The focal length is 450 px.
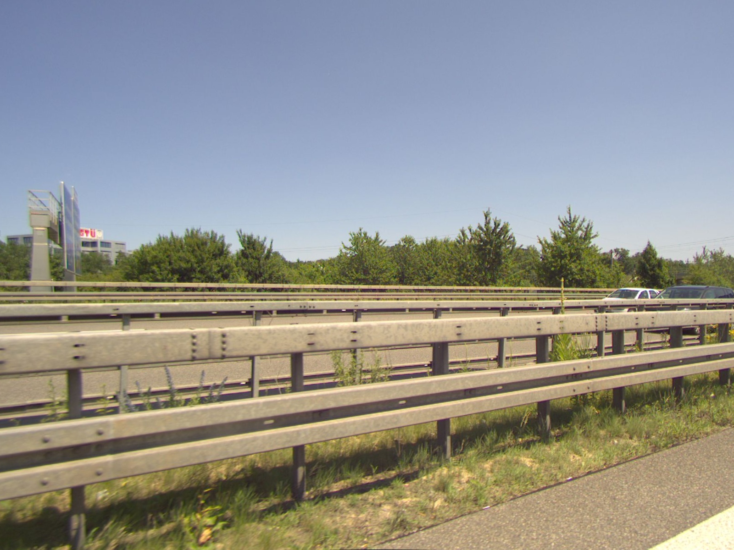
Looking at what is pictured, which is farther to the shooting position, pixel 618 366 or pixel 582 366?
pixel 618 366

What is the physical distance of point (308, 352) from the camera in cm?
311

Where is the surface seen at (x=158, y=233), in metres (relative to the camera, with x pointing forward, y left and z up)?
(40.93, 18.49, 3.50)

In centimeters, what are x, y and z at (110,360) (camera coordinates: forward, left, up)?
(252, 140, -45)

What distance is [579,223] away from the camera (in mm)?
37987

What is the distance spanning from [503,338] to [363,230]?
4499 cm

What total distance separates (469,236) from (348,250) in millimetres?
18817

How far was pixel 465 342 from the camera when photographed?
12.6 feet

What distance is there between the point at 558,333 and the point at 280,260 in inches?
1653

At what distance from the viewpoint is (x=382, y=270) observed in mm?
46808

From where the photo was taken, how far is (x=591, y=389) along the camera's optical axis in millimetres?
4302

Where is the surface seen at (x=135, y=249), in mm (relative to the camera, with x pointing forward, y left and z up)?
(38723, 19435, 2098)

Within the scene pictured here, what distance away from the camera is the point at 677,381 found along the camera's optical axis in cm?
627

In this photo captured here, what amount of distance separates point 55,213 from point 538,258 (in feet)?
119

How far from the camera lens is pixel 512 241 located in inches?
1322

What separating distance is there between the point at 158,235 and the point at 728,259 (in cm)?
6148

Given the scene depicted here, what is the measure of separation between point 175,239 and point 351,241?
57.2 feet

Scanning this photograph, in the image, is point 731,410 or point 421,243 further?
point 421,243

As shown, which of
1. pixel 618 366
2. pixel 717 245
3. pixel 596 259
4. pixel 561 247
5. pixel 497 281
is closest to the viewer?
pixel 618 366

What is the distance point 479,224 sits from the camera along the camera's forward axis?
112 feet

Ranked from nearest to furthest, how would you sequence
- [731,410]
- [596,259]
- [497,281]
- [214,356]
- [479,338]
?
[214,356] → [479,338] → [731,410] → [497,281] → [596,259]

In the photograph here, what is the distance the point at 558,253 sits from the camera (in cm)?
3829

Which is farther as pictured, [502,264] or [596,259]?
[596,259]
